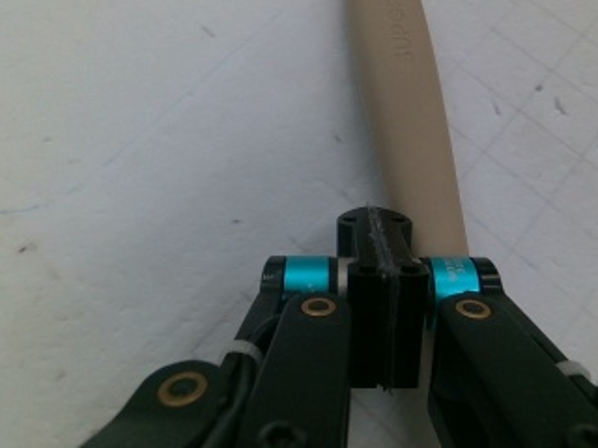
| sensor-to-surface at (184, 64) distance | 132 mm. |
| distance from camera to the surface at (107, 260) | 115 mm. |
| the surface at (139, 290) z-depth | 112 mm. |
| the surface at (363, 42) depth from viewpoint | 99 mm. |
